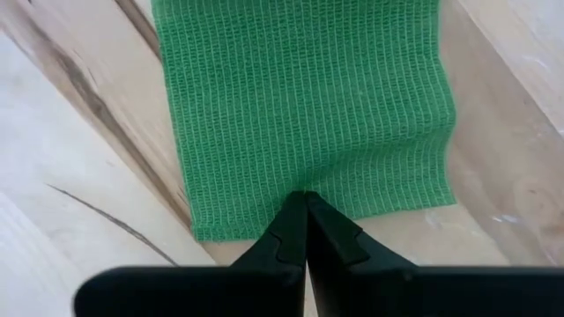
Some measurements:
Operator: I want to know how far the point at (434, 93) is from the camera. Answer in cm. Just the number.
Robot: 9.4
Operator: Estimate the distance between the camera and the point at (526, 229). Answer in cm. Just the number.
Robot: 10.4
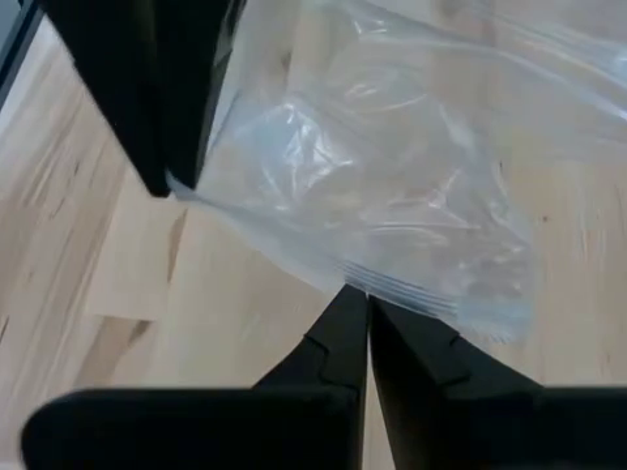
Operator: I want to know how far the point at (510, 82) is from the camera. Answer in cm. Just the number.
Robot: 26.1
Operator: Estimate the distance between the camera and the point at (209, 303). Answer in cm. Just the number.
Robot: 22.4
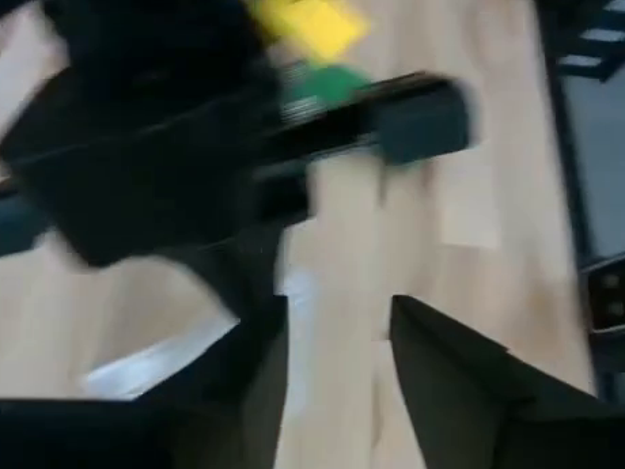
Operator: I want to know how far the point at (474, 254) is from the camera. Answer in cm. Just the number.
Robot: 31.4
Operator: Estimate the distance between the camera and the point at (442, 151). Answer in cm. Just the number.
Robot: 14.2
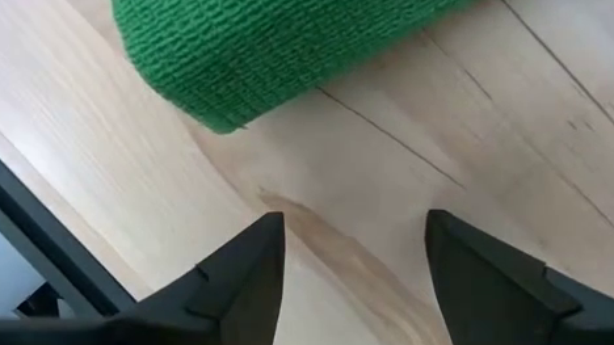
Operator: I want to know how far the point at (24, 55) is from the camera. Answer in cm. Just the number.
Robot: 12.6
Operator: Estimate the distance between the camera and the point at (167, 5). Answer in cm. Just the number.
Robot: 7.1
